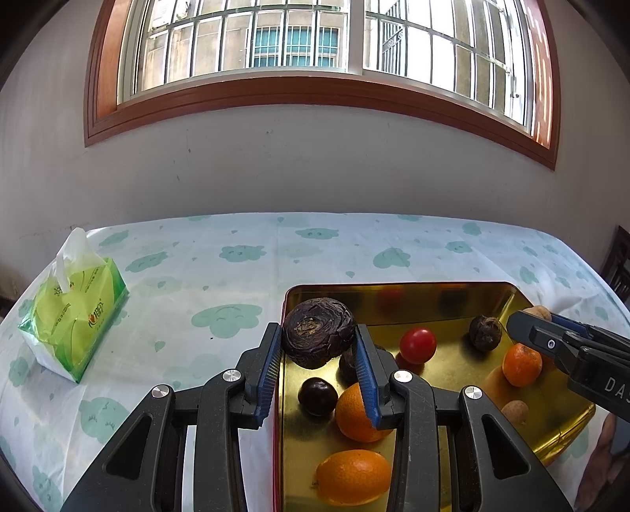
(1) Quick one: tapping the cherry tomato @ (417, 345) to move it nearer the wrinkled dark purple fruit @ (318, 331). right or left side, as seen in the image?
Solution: right
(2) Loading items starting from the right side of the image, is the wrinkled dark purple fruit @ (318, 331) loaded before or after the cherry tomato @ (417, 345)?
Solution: after
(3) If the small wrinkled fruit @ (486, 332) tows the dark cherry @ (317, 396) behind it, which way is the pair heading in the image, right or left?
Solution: right
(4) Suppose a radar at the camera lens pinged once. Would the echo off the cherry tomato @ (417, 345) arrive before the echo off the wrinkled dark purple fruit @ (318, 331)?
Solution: no
